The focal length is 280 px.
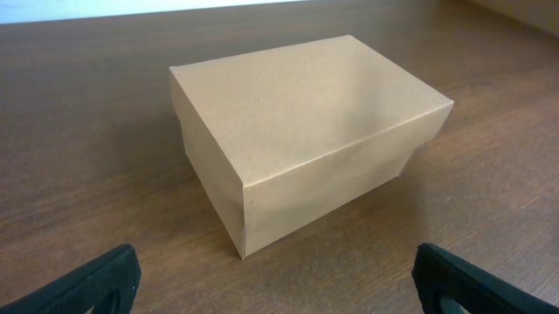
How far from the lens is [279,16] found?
587mm

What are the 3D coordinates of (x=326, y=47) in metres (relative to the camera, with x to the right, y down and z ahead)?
(0.045, -0.108, 0.278)

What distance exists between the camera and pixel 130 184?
0.266 metres

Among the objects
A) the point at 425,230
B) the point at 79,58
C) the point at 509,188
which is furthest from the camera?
the point at 79,58

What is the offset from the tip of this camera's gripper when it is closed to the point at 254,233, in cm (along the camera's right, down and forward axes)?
(-1.7, 2.0, 10.7)

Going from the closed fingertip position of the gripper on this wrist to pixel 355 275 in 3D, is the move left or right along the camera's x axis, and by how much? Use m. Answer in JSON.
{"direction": "right", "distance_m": 0.063}

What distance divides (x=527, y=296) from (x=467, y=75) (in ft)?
1.806

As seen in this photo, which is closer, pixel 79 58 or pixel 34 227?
pixel 34 227

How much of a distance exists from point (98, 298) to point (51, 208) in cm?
22.1

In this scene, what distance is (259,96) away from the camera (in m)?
0.209

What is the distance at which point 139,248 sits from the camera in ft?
0.740

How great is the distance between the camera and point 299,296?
215mm

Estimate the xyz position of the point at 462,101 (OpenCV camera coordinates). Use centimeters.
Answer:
(28.4, -8.7, 43.7)

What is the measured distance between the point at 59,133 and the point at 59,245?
5.42 inches

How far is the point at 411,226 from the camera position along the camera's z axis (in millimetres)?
269

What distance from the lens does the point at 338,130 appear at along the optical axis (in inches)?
7.61

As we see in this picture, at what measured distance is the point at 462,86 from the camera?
468 millimetres

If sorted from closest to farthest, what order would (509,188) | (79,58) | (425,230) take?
(425,230)
(509,188)
(79,58)

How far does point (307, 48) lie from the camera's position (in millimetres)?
272

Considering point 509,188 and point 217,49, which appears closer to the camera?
point 509,188

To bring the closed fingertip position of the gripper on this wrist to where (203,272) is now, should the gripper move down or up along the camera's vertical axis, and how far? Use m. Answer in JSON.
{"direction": "down", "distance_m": 0.055}

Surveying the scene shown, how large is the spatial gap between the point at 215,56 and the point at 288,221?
12.72 inches

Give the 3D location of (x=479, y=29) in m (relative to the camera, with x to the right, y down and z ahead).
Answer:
(0.478, -0.309, 0.673)

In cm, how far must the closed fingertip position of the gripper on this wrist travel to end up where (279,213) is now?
10.6

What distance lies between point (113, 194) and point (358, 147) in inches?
8.57

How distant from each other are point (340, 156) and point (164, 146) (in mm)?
201
